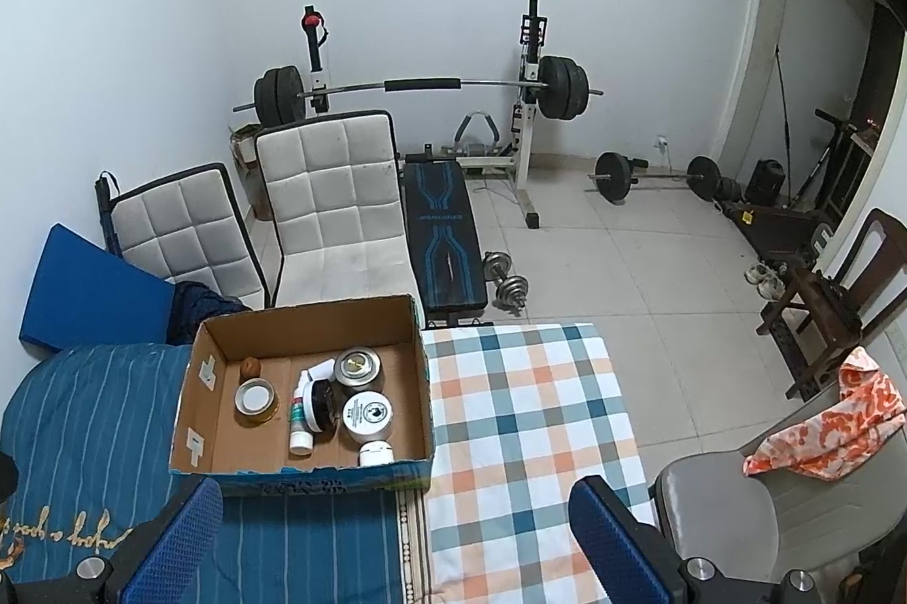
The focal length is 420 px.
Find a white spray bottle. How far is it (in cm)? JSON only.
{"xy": [301, 416], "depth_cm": 57.1}
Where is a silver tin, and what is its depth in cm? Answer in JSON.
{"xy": [358, 366], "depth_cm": 58.1}
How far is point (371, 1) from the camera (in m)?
1.405
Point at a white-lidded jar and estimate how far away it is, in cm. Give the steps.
Position in the image: (367, 414)
Endpoints: (342, 421), (392, 412)
Size in pixels = √((392 − 342)² + (421 − 412)²) = 51 px
Physical size ≈ 6.8 cm
Depth = focal length × physical size / size in pixels = 420 × 6.8 / 51 = 56.0 cm
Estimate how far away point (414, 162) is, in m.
1.934
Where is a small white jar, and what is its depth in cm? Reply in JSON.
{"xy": [374, 453], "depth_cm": 53.8}
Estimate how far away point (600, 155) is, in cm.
208.9
